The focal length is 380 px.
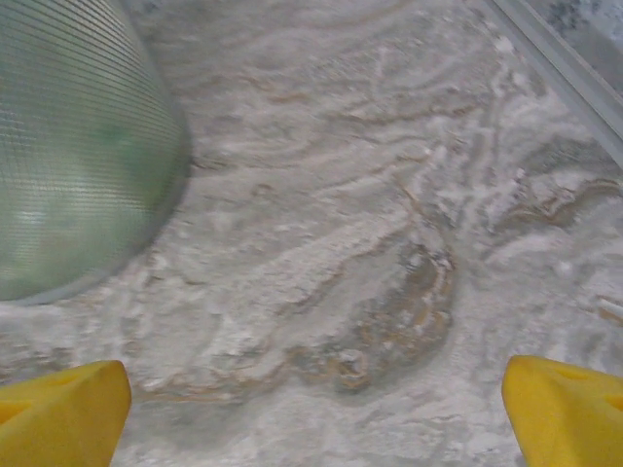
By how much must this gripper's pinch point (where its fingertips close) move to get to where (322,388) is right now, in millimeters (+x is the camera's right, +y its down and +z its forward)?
(4, 52, 120)

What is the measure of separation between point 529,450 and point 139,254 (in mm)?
255

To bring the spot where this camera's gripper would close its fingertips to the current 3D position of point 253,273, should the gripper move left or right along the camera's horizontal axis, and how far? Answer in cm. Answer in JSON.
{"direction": "left", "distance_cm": 4.0}

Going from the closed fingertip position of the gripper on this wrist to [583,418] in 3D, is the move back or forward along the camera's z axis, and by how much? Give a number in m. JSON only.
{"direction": "back", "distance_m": 0.026}

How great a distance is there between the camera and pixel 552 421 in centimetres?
7.6

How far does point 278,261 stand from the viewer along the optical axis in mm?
252

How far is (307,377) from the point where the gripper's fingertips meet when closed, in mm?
132

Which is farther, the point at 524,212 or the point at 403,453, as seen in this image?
the point at 524,212

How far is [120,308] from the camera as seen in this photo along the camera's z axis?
25.3 cm

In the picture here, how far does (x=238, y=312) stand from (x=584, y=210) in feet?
0.748

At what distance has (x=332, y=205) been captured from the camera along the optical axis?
0.869 feet

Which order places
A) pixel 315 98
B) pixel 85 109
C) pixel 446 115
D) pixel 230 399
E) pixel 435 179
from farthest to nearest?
pixel 315 98, pixel 446 115, pixel 435 179, pixel 230 399, pixel 85 109

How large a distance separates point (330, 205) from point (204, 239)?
91 millimetres

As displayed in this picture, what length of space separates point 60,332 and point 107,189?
108 mm

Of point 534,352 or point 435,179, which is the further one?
point 435,179

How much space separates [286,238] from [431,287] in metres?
0.099

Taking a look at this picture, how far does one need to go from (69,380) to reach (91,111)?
15.7 centimetres

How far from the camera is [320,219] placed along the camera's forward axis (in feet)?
0.858

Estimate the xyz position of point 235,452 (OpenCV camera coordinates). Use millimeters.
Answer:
(-42, 119, 205)

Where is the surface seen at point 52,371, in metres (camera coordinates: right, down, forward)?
(-0.167, 0.088, 0.240)

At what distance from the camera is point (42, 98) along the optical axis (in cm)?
16.7

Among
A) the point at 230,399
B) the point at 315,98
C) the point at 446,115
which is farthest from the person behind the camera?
the point at 315,98

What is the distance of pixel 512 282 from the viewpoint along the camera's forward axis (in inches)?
8.82

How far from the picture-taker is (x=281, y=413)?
0.210 metres

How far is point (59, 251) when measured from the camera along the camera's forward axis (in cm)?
23.4

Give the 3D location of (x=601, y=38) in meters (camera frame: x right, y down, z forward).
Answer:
(0.252, -0.171, 0.329)

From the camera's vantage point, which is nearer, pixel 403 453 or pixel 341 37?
pixel 403 453
